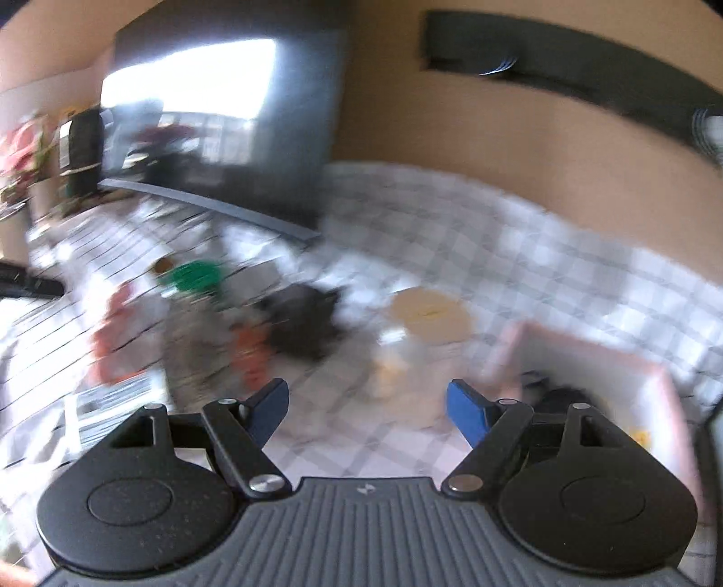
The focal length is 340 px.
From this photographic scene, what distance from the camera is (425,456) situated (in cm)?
26.2

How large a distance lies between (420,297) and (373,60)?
13.23 inches

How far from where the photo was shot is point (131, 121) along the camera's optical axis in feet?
1.631

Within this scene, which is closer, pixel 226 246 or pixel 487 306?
pixel 487 306

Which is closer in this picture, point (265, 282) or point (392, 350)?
point (392, 350)

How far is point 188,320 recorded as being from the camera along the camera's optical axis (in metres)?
0.276

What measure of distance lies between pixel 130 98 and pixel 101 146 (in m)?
0.247

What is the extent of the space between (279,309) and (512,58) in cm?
36.8

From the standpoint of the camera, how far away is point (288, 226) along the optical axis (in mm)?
376

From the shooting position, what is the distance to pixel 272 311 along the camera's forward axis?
0.320 m

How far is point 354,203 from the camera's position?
0.456m

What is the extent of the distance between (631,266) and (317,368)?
14.88 inches

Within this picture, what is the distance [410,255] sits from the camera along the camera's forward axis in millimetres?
399

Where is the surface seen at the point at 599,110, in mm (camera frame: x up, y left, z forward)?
(213, -253, 255)

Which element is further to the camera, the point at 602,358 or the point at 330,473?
the point at 602,358

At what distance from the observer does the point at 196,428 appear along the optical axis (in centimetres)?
7.9

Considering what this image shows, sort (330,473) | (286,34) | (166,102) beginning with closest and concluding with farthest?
(330,473) < (286,34) < (166,102)

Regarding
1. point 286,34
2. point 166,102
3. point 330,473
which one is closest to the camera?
point 330,473

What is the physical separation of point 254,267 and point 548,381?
390 mm

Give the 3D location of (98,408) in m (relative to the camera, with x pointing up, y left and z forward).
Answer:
(-0.102, 0.269, 0.246)

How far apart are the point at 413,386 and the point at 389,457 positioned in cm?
6.4

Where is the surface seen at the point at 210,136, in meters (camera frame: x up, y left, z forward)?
(0.239, 0.221, 0.394)

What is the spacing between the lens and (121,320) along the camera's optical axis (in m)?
0.297
